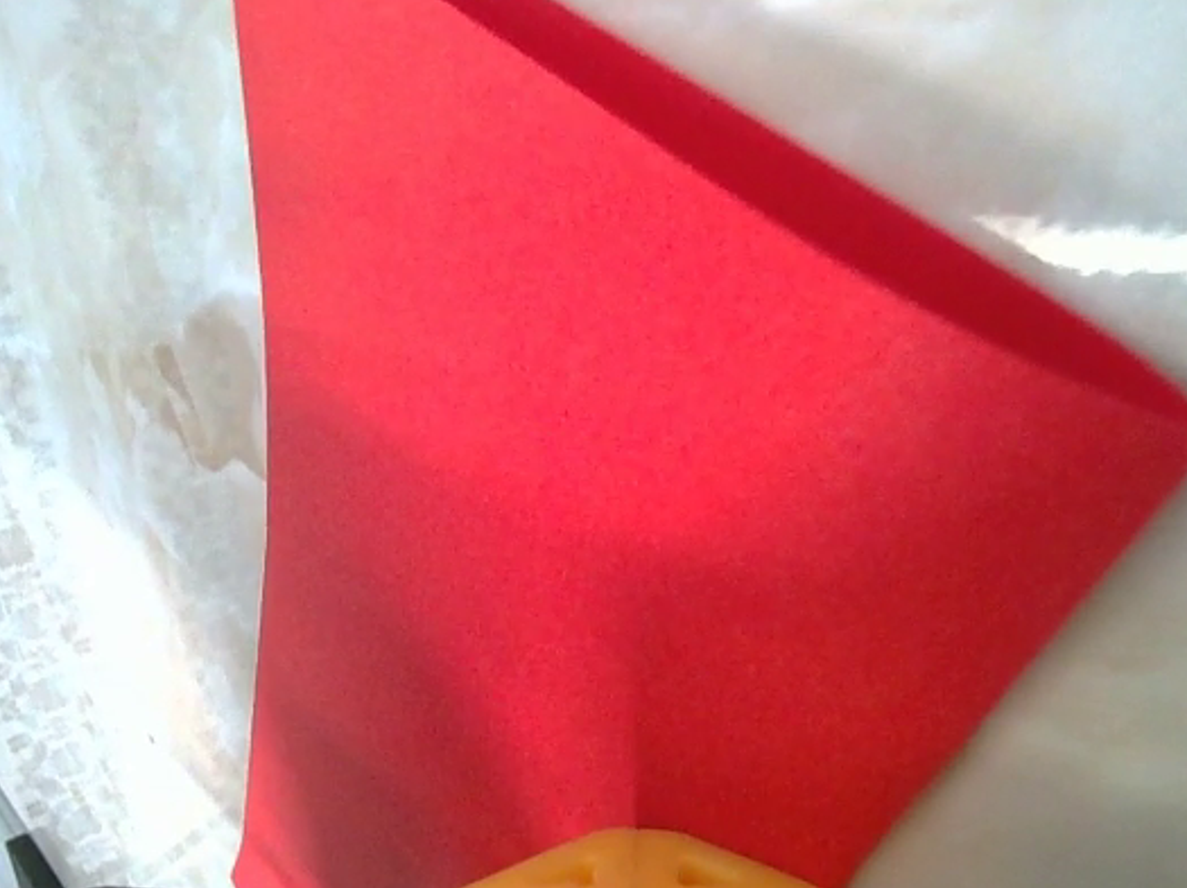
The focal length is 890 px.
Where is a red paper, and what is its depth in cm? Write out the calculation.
Pixel: (695, 486)
Endpoints: (724, 105), (724, 846)
Apparent size = 846 - 105 = 741 px
Real size ~ 6.3 cm
Distance = focal length * real size / apparent size = 890 * 6.3 / 741 = 7.6 cm
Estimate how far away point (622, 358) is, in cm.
7.5
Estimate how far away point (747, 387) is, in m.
0.067
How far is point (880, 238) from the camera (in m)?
0.057
